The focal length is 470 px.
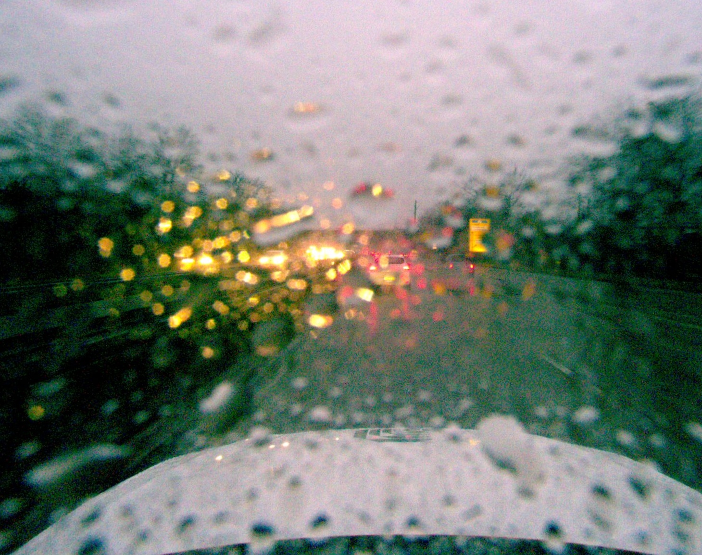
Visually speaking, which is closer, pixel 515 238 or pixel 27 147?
pixel 27 147

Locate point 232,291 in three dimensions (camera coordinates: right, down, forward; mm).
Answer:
(-2367, 261, 9765)

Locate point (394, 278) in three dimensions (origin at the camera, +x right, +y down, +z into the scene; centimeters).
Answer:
(173, 0, 1790)

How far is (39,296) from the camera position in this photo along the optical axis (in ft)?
13.7

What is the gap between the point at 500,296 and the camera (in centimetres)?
5842

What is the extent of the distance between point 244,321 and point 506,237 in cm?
5326

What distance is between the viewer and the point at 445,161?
58.3 meters

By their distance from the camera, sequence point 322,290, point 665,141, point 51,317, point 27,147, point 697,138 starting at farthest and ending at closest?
point 27,147, point 665,141, point 697,138, point 322,290, point 51,317

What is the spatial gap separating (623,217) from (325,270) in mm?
21474

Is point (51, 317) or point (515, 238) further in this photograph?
point (515, 238)

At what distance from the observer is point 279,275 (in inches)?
534

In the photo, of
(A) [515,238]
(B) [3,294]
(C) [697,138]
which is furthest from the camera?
(A) [515,238]

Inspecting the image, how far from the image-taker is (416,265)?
17854mm

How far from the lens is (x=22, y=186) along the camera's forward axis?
96.7 feet

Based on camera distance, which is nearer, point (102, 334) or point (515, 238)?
point (102, 334)

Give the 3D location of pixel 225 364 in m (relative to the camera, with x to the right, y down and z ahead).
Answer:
(-1.63, 1.12, 6.41)

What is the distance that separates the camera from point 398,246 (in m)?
17.8

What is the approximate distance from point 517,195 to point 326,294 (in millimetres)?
46849

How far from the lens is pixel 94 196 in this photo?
33476 millimetres

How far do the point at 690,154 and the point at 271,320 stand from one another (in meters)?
29.0

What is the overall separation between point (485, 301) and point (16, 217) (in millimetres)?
48037

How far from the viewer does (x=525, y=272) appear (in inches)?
2264

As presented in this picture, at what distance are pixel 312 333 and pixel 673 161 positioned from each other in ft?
91.6
